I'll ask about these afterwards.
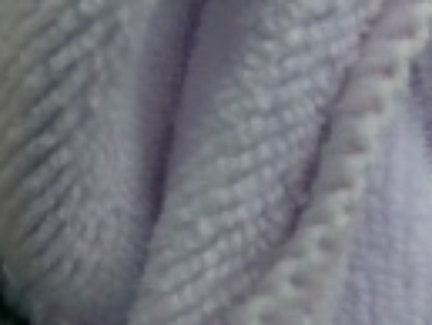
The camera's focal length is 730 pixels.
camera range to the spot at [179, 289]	2.6 in
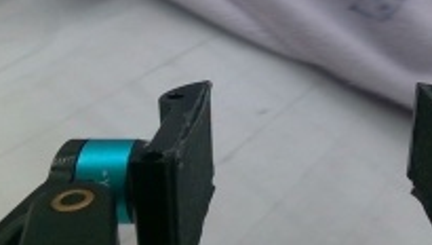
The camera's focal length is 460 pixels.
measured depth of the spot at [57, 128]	6.2 in
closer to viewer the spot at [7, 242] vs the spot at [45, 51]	the spot at [7, 242]
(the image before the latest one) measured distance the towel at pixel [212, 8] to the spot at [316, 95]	0.5 in
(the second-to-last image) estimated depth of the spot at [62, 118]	2.5 in
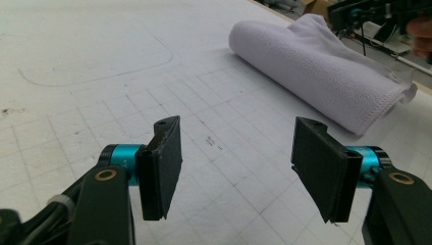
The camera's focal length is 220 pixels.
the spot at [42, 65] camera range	7.8 in
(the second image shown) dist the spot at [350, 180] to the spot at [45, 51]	4.8 in
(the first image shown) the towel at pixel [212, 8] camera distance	2.6 in
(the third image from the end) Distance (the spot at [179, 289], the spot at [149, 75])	0.8 in
